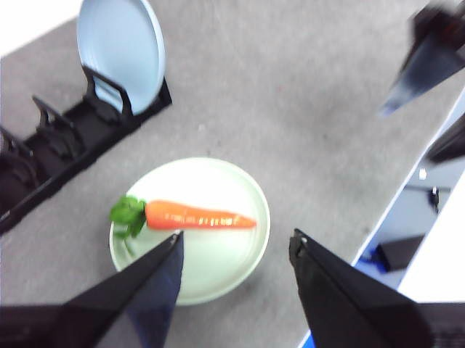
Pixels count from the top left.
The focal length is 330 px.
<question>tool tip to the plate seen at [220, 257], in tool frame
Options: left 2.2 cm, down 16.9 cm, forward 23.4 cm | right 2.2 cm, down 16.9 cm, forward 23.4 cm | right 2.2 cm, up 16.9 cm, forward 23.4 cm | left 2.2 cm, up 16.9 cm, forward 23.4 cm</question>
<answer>left 2.2 cm, down 16.9 cm, forward 23.4 cm</answer>
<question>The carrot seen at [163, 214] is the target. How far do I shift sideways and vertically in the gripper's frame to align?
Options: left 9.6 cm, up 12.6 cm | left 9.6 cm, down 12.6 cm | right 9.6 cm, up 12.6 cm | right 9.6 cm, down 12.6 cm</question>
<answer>left 9.6 cm, down 12.6 cm</answer>
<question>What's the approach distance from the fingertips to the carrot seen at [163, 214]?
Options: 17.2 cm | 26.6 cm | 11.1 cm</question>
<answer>26.6 cm</answer>
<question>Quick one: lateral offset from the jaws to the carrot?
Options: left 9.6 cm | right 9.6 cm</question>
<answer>left 9.6 cm</answer>
